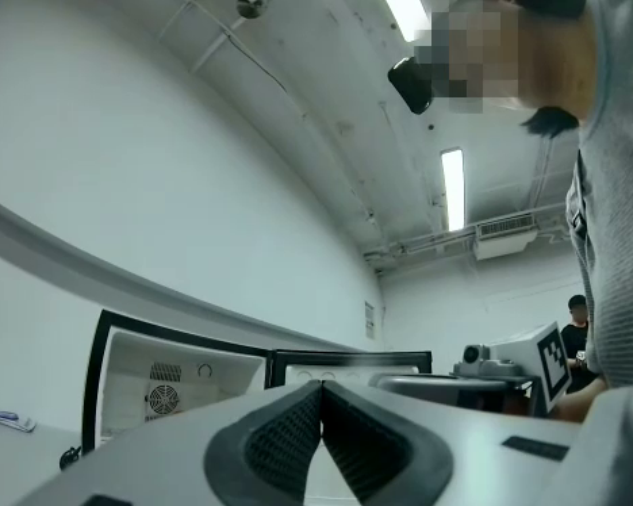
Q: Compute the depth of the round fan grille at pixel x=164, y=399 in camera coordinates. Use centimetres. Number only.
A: 39
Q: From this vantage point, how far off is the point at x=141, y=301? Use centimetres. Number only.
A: 82
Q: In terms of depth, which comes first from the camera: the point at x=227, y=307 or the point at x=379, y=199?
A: point at x=227, y=307
